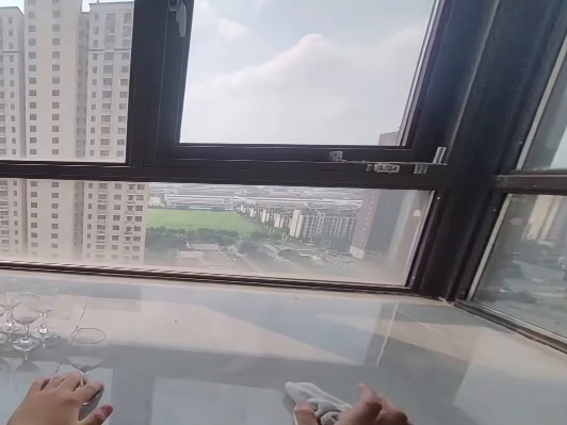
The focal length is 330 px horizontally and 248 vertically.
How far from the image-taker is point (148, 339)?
2.010ft

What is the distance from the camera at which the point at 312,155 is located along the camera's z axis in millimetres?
1132

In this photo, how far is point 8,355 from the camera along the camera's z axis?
1.597 ft

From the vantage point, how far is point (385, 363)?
803 millimetres

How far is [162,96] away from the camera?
90.2 centimetres

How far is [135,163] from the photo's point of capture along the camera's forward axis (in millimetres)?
919

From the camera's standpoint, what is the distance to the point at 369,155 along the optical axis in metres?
1.215

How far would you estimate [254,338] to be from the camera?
0.732 meters
